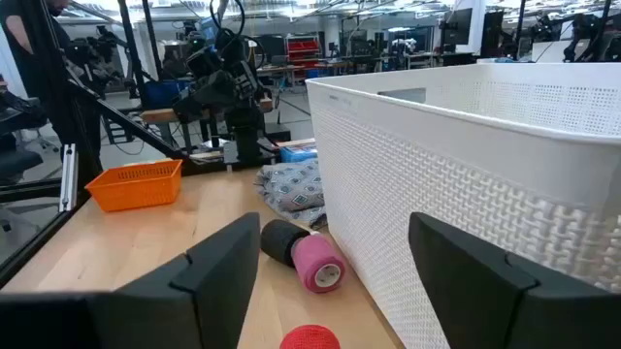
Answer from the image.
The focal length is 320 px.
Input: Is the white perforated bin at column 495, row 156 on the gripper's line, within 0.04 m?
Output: No.
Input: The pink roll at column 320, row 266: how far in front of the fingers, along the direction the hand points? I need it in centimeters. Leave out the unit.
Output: 18.4
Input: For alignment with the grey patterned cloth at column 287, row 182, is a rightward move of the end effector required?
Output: No.
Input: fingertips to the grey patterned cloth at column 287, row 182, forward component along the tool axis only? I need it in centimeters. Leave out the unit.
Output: 38.1
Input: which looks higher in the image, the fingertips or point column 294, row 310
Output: The fingertips.
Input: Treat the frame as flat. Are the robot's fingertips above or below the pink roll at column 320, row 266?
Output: Above.
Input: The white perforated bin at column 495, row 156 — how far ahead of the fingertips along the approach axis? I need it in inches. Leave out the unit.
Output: 1.1
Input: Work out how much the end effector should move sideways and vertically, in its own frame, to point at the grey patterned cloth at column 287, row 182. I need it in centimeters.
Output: left 4.8 / down 13.8
